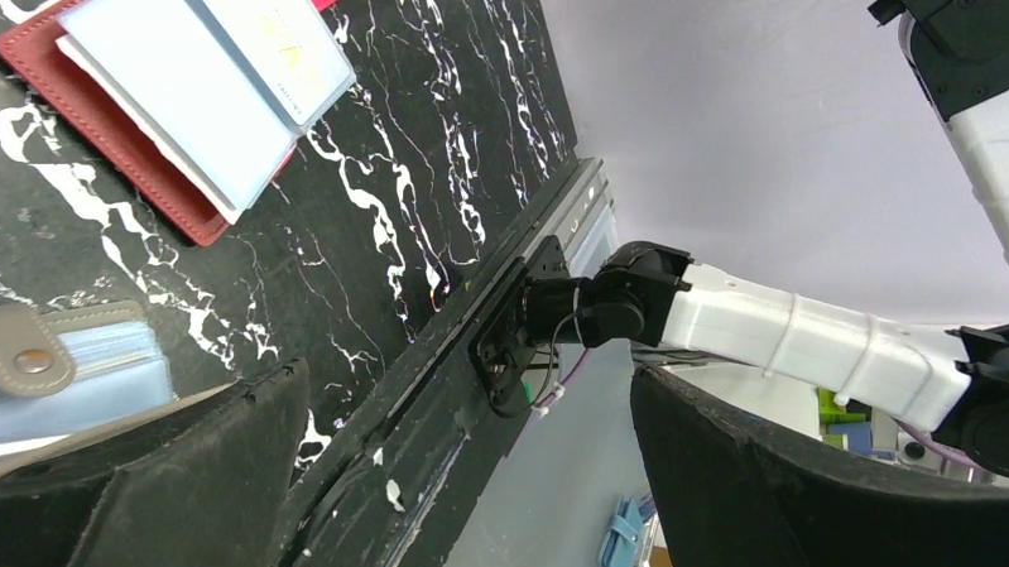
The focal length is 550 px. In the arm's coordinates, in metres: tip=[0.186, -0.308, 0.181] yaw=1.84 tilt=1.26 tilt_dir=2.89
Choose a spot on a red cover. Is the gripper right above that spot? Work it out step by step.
Red cover: pixel (27, 49)
Going straight down, the gripper lands at: (147, 367)
Gap right in the image ≈ -0.054 m
Gap up in the image ≈ 0.120 m
Image right, in the arm's axes = (cos(yaw), sin(yaw)) = (cos(1.84), sin(1.84)) = (-0.266, 0.964)
Image up, in the arm's axes = (-sin(yaw), cos(yaw)) = (-0.964, -0.266)
Move = gap right × image right + gap up × image up = -0.054 × (-0.266, 0.964) + 0.120 × (-0.964, -0.266) = (-0.101, -0.084) m
Target = tip + move = (0.186, -0.308) + (-0.101, -0.084) = (0.085, -0.392) m
Length of the move = √((-0.101)² + (-0.084)²) = 0.131 m
Lined up (within 0.02 m)? 0.131 ≥ 0.02, so no
